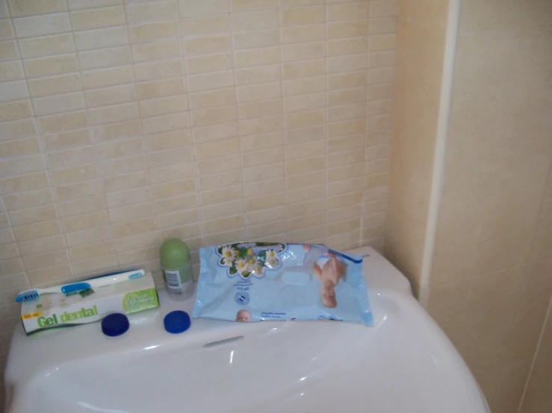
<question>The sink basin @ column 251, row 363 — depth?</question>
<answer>It's roughly 110.8 centimetres from the lens.</answer>
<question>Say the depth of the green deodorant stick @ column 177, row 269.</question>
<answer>Depth: 110.5 centimetres.</answer>
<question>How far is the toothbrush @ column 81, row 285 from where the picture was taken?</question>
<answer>About 109.4 centimetres.</answer>
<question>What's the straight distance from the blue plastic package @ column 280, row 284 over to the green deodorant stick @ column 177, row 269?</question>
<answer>About 14.3 centimetres, straight-line.</answer>
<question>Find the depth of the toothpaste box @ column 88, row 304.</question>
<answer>Close to 108.2 centimetres.</answer>
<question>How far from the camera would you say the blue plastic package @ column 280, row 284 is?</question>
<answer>Estimated at 112.6 centimetres.</answer>
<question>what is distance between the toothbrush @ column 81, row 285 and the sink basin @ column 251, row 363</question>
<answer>25.1 centimetres</answer>
